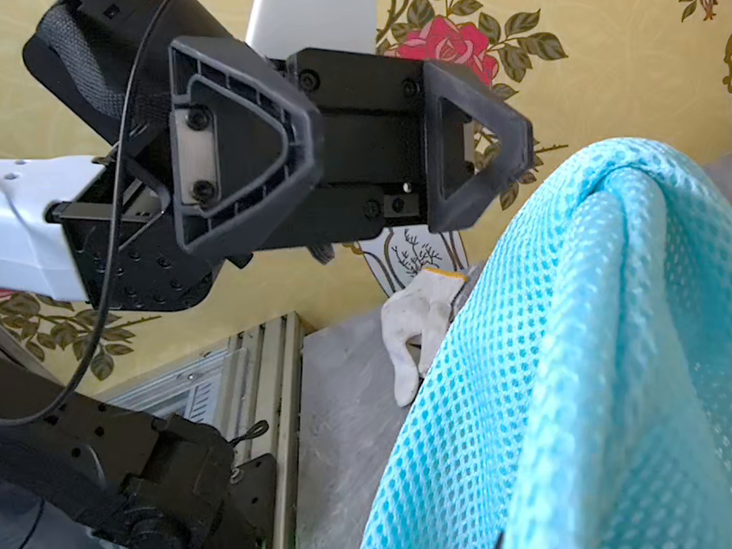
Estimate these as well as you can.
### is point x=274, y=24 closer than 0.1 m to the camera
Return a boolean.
False

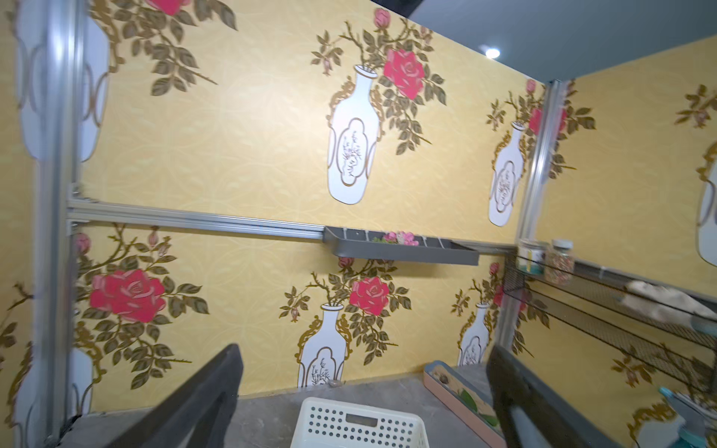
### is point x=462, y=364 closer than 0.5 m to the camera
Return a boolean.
False

